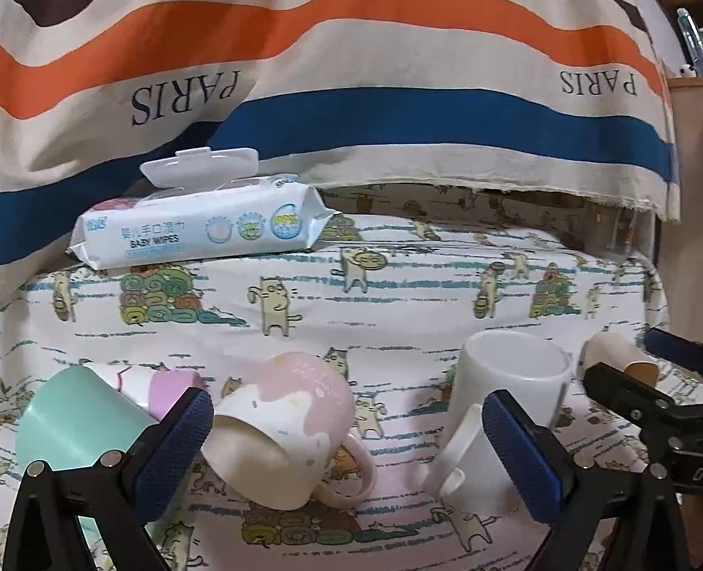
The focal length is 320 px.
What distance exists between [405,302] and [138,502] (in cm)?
24.7

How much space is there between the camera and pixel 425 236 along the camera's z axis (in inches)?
13.90

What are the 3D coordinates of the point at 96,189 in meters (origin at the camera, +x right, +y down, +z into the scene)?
(-0.221, -0.086, 0.203)

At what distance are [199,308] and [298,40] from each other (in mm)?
272

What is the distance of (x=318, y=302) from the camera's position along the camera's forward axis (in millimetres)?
256

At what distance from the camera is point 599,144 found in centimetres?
29.5

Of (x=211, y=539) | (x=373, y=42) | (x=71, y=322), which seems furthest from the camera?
(x=373, y=42)

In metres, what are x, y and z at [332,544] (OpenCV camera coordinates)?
(-0.011, 0.158, 0.147)

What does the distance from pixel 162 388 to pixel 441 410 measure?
254mm

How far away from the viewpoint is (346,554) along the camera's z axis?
140 mm

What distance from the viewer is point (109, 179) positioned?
210 mm

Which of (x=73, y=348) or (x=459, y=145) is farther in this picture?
(x=459, y=145)

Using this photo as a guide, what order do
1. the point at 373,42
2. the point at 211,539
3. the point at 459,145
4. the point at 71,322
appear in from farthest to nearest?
the point at 459,145, the point at 373,42, the point at 71,322, the point at 211,539

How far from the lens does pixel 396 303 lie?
27.2 centimetres

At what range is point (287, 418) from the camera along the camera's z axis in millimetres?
164

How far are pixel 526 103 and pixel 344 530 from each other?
1.438 ft

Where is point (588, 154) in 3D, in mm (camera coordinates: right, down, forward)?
(316, -178, 313)

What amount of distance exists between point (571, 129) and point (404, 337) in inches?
13.94

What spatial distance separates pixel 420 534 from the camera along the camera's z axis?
0.15 meters

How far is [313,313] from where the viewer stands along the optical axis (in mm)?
258

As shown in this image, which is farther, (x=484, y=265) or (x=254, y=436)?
(x=484, y=265)

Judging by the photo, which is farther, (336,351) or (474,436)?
(336,351)

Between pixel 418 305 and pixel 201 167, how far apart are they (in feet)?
0.73
